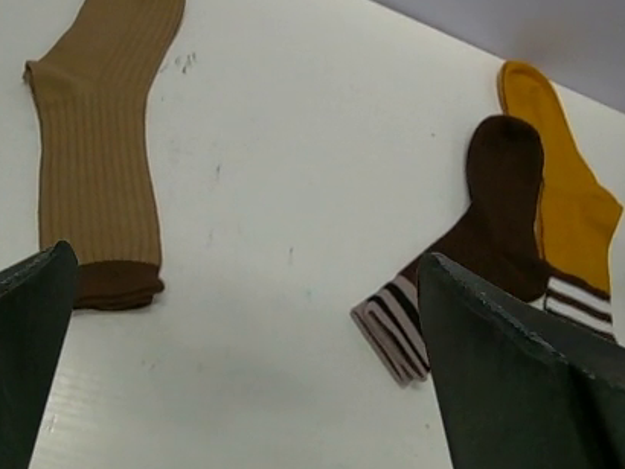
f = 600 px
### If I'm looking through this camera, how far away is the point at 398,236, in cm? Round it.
52 cm

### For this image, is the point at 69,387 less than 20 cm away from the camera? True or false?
false

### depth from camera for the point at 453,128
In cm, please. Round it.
59 cm

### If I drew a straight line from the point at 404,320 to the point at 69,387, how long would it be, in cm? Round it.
25 cm

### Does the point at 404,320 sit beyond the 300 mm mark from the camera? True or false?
true

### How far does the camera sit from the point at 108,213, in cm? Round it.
41 cm

